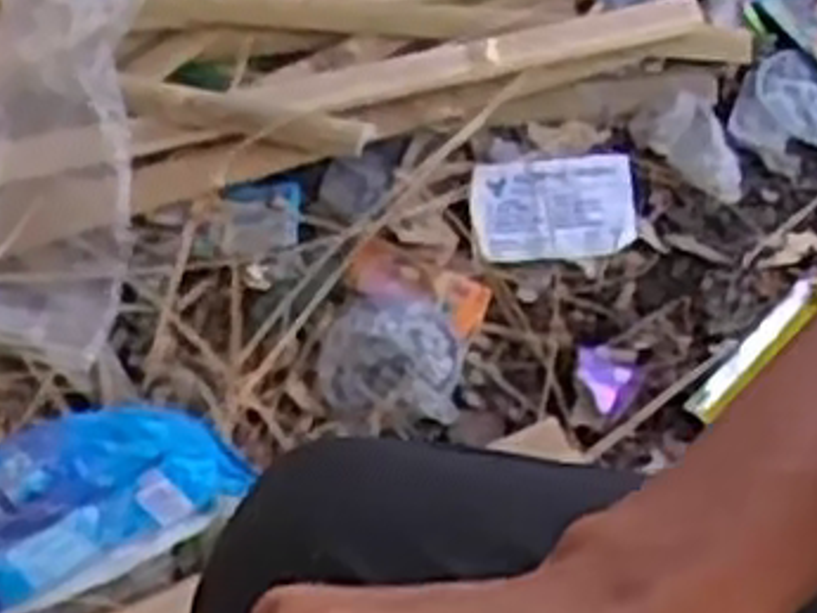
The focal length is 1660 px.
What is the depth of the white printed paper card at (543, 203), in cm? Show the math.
Opposite edges: (469, 217), (637, 205)
Actual span ≈ 11.1 cm
Span in pixels = √((637 − 469)² + (217 − 205)²) = 168 px
Depth = focal length × actual span ÷ span in pixels = 1660 × 11.1 ÷ 168 = 109.7 cm
